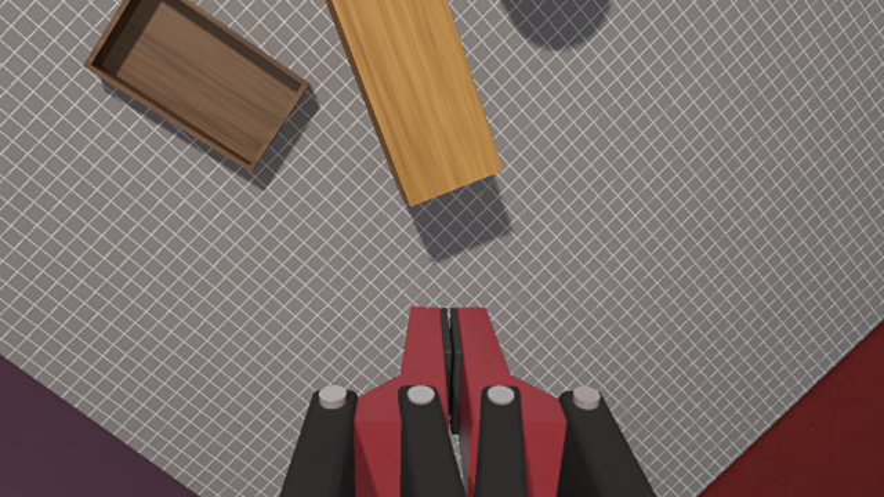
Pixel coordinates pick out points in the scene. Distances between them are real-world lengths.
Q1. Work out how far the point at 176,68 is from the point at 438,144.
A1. about 184 millimeters

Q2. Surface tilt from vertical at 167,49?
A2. about 90 deg

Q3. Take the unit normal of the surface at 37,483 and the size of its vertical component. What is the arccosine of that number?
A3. about 90 deg

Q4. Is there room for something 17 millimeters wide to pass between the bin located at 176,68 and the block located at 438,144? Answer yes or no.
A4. yes

